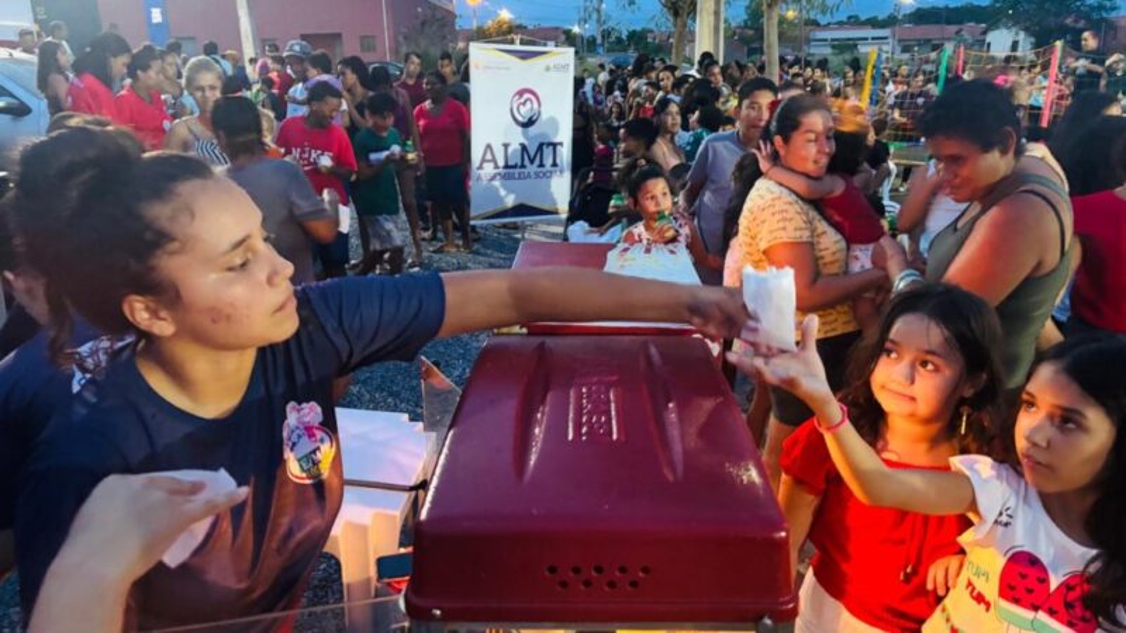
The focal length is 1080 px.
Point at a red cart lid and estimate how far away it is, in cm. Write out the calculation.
Position in the image: (598, 491)
Edge pixels: (432, 486), (776, 502)
Span in the image = sqrt((776 - 432)^2 + (502 - 486)^2) = 344 px
Actual span ≈ 42.3 cm
Depth = focal length * actual span / span in the image = 1080 * 42.3 / 344 = 132.8 cm
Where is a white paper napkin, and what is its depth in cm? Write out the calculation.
Position in the image: (201, 525)
Edge pixels: (175, 567), (213, 470)
Span in the image = sqrt((213 - 175)^2 + (567 - 470)^2) = 104 px
Actual span ≈ 13.0 cm
Depth = focal length * actual span / span in the image = 1080 * 13.0 / 104 = 135.0 cm
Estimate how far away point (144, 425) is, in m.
1.353
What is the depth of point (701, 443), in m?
1.410
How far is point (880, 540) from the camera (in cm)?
168.6
